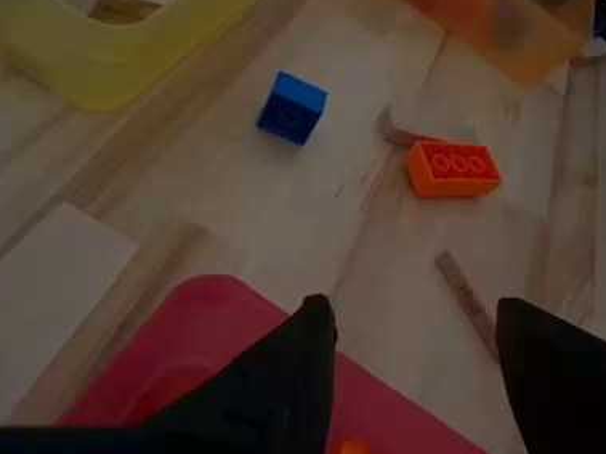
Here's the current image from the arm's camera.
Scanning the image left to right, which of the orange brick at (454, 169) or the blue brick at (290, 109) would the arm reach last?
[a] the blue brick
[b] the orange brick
b
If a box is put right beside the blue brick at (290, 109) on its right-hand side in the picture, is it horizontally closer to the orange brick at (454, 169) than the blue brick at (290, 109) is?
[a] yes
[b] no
a
